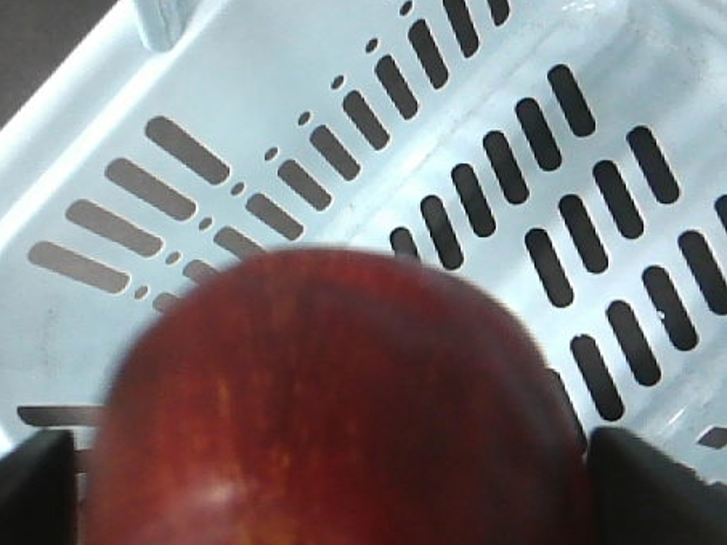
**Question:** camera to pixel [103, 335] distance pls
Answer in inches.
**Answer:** Roughly 9.7 in

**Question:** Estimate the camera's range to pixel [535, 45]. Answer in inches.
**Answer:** Roughly 11.8 in

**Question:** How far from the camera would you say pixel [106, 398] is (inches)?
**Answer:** Roughly 4.1 in

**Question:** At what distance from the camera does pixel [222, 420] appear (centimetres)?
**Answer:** Roughly 8.7 cm

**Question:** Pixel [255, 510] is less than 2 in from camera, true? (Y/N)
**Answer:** N

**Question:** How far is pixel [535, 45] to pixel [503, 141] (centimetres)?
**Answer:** Roughly 4.3 cm

